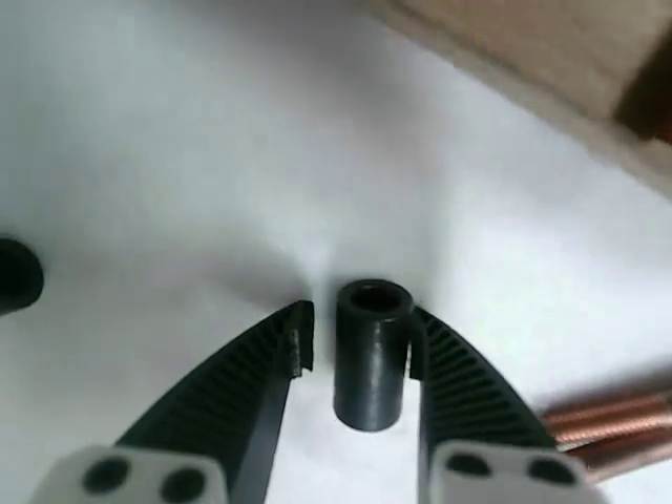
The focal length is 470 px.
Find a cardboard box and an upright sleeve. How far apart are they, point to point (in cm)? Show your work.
Cardboard box: at (525, 53), depth ≈ 8.2 cm
Upright sleeve: at (372, 357), depth ≈ 10.7 cm
Offset in the image plane ≈ 6.3 cm
Depth offset = 10.7 - 8.2 = 2.5 cm
Total distance = √(offset in the image plane² + depth offset²) = √(6.3² + 2.5²) = 6.8 cm
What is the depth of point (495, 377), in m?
0.097
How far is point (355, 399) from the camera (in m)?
0.114
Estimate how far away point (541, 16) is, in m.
0.079
